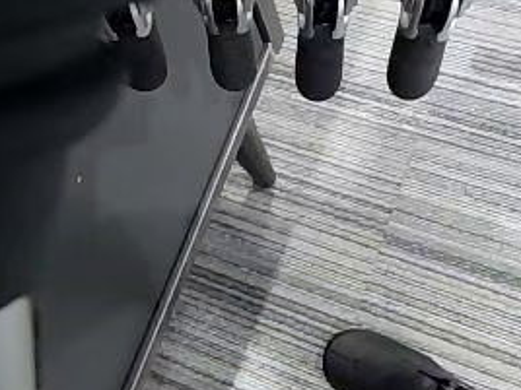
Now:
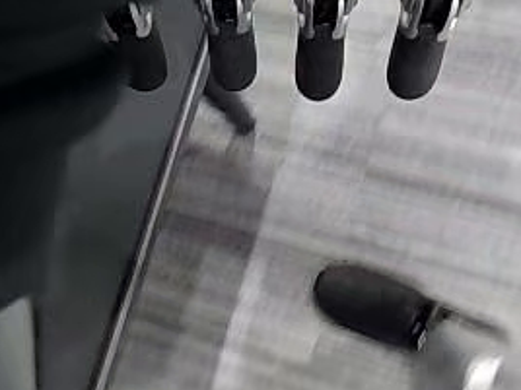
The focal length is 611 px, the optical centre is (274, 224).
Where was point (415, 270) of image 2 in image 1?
[428, 343]
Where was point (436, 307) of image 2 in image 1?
[450, 386]
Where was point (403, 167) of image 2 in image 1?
[420, 235]
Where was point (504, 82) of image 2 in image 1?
out of view
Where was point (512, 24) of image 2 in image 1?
out of view
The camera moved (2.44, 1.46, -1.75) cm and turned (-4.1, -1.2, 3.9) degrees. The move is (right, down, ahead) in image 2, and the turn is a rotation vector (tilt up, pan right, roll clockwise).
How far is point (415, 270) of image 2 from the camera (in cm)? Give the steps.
In image 1: (428, 343)
Lens distortion: small
With the camera's turn undone = (428, 343) rotated by (4.1, 1.2, -3.9) degrees = (446, 288)
Shift in x = 446 - 415 = 31 px
Pixels from centre = 446 - 274 = 172 px
Depth = (focal length * move right - pixels from centre * move ahead) / shift = (611 * 2.44 - 172 * (-1.75)) / 31 = (1490.84 - (-301)) / 31 = 1791.84 / 31 = 57.8 cm
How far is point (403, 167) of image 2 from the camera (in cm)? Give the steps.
In image 1: (420, 235)
Lens distortion: small
With the camera's turn undone = (420, 235) rotated by (4.1, 1.2, -3.9) degrees = (433, 181)
Shift in x = 433 - 403 = 30 px
Pixels from centre = 433 - 274 = 159 px
Depth = (focal length * move right - pixels from centre * move ahead) / shift = (611 * 2.44 - 159 * (-1.75)) / 30 = (1490.84 - (-278.25)) / 30 = 1769.09 / 30 = 59.0 cm
